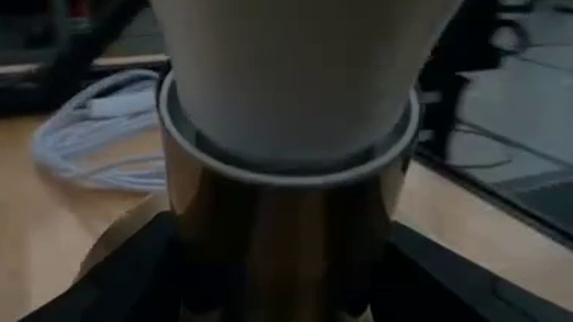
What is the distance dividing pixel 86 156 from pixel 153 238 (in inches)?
10.33

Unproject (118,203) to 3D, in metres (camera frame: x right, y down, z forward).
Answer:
(-0.096, 0.024, 0.271)

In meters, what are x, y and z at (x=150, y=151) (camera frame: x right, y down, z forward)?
(-0.096, -0.006, 0.335)

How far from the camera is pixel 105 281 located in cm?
7.0

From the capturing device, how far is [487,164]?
219.2 cm

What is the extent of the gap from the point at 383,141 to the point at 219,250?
31 mm

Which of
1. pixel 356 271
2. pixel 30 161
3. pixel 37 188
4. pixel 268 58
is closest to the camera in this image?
pixel 268 58

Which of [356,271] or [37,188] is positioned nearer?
[356,271]

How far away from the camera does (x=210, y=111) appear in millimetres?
70

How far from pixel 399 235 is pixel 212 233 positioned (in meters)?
0.04

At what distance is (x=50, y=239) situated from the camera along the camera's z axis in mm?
233

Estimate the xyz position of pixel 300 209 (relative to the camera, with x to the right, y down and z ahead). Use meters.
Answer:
(0.002, 0.007, 0.074)

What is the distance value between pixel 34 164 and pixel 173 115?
27.9 centimetres

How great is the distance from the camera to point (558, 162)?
221.3 cm

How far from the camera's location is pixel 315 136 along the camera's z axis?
0.07 metres

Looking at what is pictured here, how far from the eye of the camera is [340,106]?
6.8cm

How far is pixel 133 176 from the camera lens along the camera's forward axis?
0.977ft

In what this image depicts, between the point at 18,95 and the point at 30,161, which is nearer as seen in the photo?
the point at 30,161

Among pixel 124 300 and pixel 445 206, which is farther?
pixel 445 206

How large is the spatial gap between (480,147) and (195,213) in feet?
7.98

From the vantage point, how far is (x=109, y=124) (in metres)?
0.34

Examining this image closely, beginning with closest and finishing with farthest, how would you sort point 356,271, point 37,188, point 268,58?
point 268,58 → point 356,271 → point 37,188

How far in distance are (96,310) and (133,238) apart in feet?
0.09
